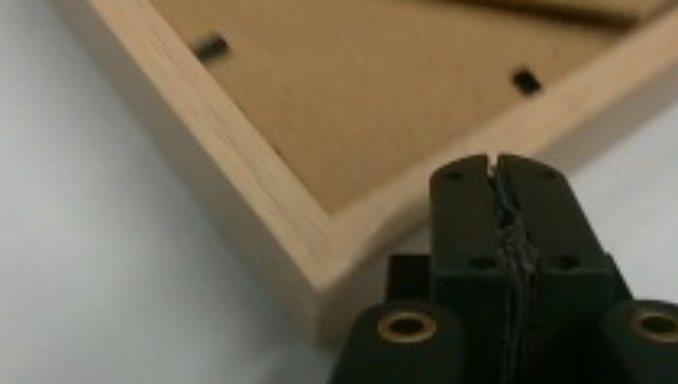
Q1. State how much farther from the camera the surface at (314, 233) is than the surface at (521, 321).
Options: 0.014 metres | 0.039 metres | 0.028 metres | 0.020 metres
A1. 0.039 metres

Q2. So how far away from us is the surface at (130, 317) in this picture?
Options: 0.131 metres | 0.078 metres | 0.047 metres
A2. 0.131 metres

Q3. distance from camera to the surface at (637, 192)?
Options: 0.075 metres | 0.018 metres | 0.037 metres | 0.151 metres
A3. 0.151 metres

Q4. Which one is more in the foreground, the surface at (263, 246) or the surface at (492, 214)?
Options: the surface at (492, 214) | the surface at (263, 246)
A4. the surface at (492, 214)

Q5. If I'm looking through this camera, how far away is the surface at (143, 24)?
Options: 0.121 metres | 0.180 metres
A5. 0.121 metres

